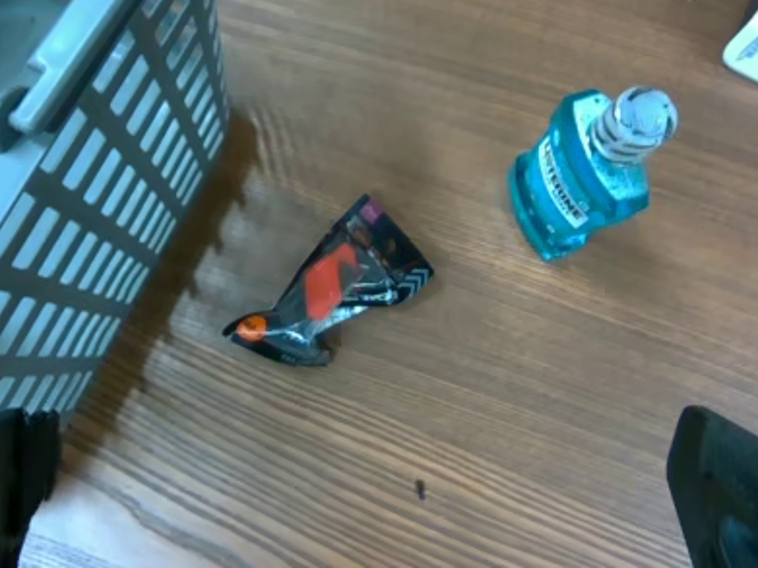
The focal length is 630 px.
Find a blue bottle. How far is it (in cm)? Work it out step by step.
Location: (578, 179)
Opposite edges: (560, 107), (628, 216)
Span in pixels = √((628 - 560)² + (216 - 107)²) = 128 px
True span ≈ 7.1 cm
Depth = focal length · true span / span in pixels = 630 · 7.1 / 128 = 34.9 cm
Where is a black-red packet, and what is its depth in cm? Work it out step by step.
Location: (367, 270)
Opposite edges: (271, 358), (402, 232)
Span in pixels = √((402 - 271)² + (358 - 232)²) = 182 px
True span ≈ 12.5 cm
Depth = focal length · true span / span in pixels = 630 · 12.5 / 182 = 43.3 cm
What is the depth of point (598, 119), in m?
0.323
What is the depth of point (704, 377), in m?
0.440
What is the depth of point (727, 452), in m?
0.080
